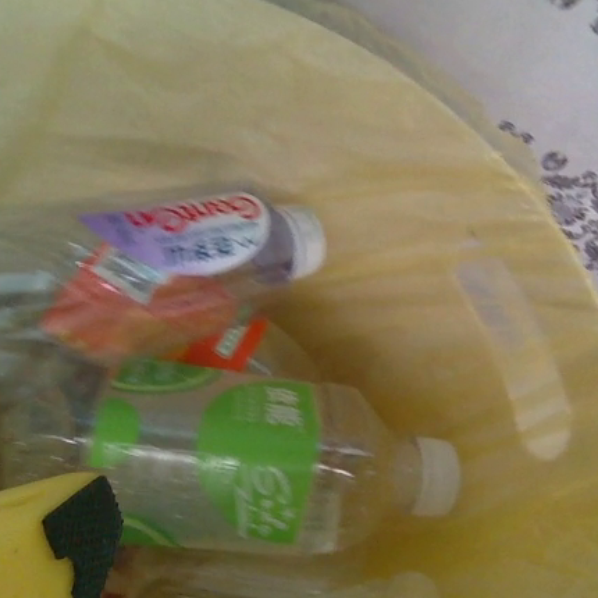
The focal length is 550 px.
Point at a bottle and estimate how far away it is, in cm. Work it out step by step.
Location: (219, 461)
Edge pixels: (2, 442), (459, 478)
Apparent span = √((459 − 2)² + (478 − 442)²) = 458 px
Actual span ≈ 16.4 cm
Distance from the camera = focal length × actual span ÷ apparent span = 550 × 16.4 ÷ 458 = 19.7 cm
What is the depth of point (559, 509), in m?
0.184
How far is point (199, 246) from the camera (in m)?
0.182
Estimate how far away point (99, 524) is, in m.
0.089
